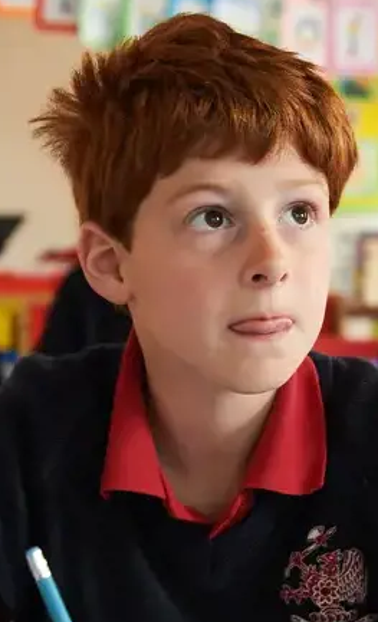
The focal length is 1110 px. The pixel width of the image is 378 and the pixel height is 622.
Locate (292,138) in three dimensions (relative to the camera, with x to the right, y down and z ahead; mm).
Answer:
(74, -124, 802)

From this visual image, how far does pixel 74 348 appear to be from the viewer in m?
1.89

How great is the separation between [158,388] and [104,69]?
25cm

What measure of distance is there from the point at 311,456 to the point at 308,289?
15cm

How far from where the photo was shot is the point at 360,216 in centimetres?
506

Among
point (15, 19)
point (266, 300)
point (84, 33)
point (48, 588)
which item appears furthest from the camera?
point (15, 19)

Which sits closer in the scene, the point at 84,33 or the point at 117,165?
the point at 117,165

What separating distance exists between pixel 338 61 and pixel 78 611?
3286 millimetres

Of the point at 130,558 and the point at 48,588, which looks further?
the point at 130,558

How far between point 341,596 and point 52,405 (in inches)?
10.8

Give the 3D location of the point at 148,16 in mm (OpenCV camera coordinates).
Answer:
(-128, -947, 3627)

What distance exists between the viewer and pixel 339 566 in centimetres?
85

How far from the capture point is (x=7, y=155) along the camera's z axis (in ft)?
16.4

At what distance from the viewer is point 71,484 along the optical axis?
2.86 feet

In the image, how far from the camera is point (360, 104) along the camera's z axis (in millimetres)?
4908

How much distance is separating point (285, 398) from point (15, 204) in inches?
167

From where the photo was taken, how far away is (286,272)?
756 millimetres

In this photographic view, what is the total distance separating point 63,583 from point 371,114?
4320 mm

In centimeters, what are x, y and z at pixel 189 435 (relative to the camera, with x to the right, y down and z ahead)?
(0, 10, 88)

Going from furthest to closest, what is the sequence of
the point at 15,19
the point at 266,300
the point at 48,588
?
the point at 15,19 > the point at 266,300 > the point at 48,588

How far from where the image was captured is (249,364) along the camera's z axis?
30.2 inches

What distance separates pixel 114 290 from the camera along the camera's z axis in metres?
0.87

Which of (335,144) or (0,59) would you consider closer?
(335,144)
